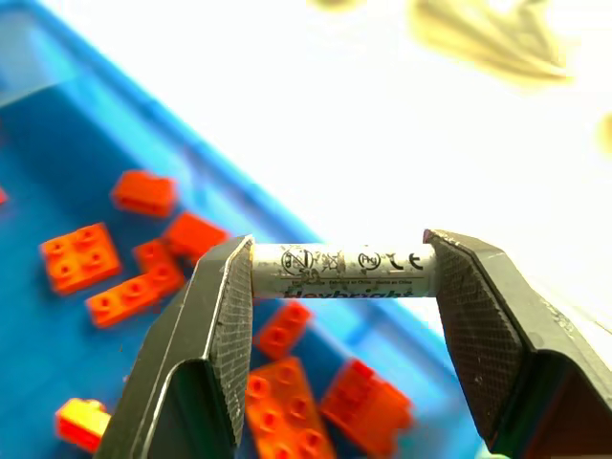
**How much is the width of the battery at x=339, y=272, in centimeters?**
1.3 cm or so.

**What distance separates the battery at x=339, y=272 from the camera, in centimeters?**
I'd say 9.4 cm.

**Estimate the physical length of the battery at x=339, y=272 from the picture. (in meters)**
It's 0.045 m long.

